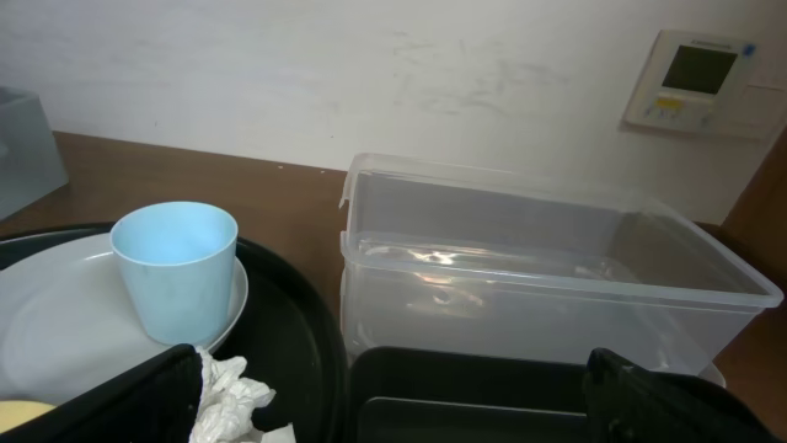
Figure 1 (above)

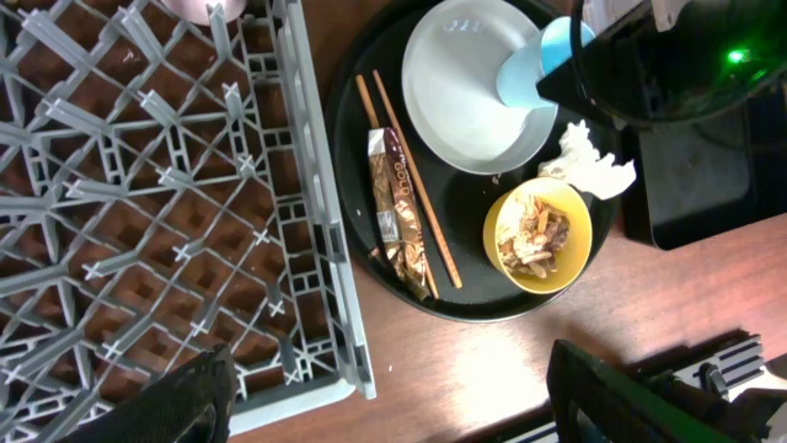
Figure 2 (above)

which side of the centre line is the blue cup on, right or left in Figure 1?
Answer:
left
